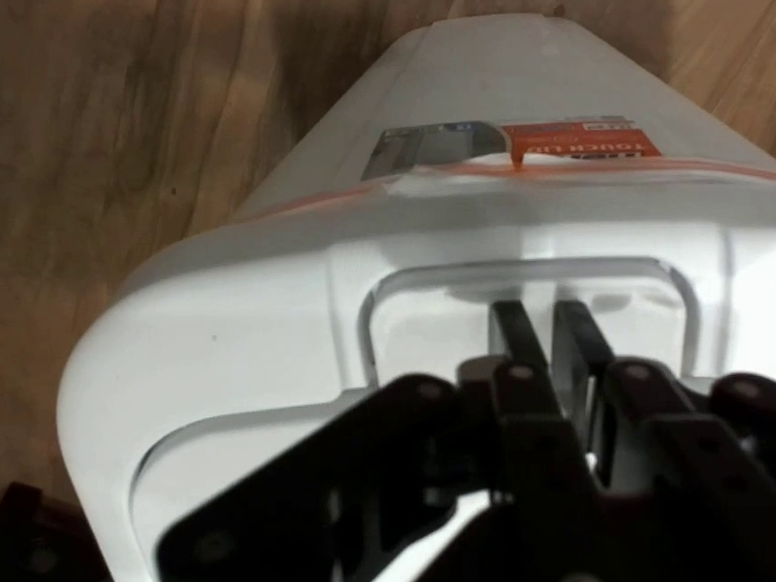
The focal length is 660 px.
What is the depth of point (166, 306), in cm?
17.6
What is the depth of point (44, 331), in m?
0.940
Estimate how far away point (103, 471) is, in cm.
20.7
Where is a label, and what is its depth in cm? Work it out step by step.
Location: (585, 138)
Opposite edges: (372, 153), (644, 133)
Size in the image = sqrt((644 - 372)^2 + (153 - 133)^2) = 273 px
True size: about 11.0 cm
Distance from the camera = focal length * true size / size in the image = 660 * 11.0 / 273 = 26.6 cm
